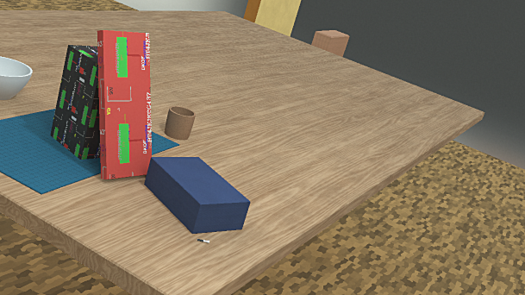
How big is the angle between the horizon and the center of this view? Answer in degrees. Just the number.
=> 19
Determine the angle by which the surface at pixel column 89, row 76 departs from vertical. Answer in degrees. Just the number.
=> 0
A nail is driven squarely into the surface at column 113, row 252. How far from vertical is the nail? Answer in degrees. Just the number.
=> 0
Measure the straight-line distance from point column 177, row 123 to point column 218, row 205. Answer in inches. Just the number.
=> 13
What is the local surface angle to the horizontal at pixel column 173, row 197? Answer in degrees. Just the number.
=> 90
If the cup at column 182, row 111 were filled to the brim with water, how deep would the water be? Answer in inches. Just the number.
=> 2
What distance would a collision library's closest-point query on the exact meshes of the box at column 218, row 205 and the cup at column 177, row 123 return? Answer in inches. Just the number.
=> 7
